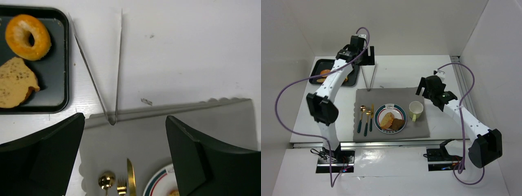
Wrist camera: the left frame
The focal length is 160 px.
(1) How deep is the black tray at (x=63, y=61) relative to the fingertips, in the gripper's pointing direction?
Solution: 228 millimetres
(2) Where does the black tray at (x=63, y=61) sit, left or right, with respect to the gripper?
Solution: left
